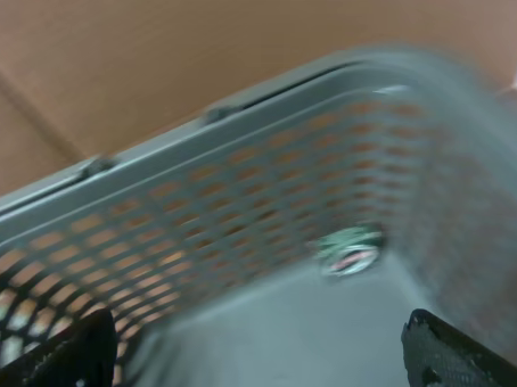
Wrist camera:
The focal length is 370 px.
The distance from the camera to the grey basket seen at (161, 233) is 34.6 centimetres.
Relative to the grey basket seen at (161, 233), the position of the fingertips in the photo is lower.
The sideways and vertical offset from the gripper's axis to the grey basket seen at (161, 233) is 8.9 centimetres to the left and 10.8 centimetres down.
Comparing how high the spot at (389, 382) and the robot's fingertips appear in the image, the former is lower.
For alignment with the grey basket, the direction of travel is left.
